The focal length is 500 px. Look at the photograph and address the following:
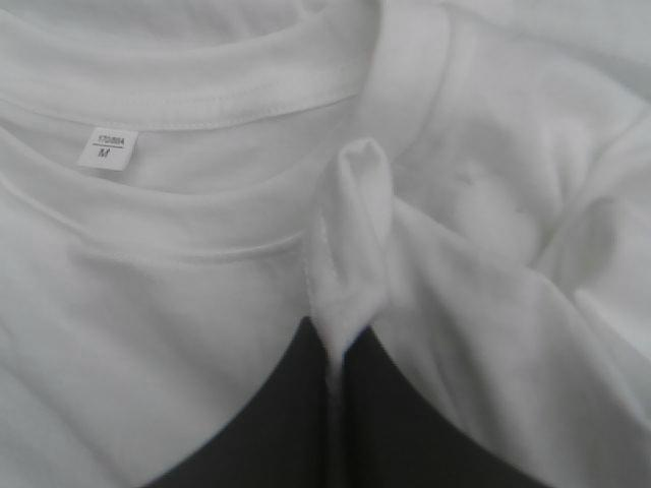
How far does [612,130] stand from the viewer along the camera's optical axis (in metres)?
0.133

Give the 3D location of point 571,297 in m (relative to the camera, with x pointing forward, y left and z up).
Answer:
(0.129, -0.063, -0.020)

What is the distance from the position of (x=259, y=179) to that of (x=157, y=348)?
2.57 inches

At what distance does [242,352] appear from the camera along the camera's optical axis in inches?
6.25

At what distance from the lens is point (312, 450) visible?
67mm

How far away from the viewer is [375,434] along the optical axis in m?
0.072

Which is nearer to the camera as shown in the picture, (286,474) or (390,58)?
(286,474)

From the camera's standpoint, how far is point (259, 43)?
156mm

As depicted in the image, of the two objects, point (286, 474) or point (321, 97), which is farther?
point (321, 97)

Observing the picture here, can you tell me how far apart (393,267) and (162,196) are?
7.7cm

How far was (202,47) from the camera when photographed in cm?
16.1

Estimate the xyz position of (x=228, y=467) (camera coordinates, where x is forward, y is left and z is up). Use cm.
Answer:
(6.4, 1.2, -3.1)

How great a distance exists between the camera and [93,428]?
168mm

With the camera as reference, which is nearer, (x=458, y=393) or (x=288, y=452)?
(x=288, y=452)

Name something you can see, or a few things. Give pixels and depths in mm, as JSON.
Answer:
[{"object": "ribbed collar", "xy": [235, 97], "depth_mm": 158}, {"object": "small white size label", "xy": [107, 150], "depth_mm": 168}]

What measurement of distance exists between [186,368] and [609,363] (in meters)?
0.121

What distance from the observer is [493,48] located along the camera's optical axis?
141 millimetres

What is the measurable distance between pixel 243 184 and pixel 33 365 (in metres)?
0.095
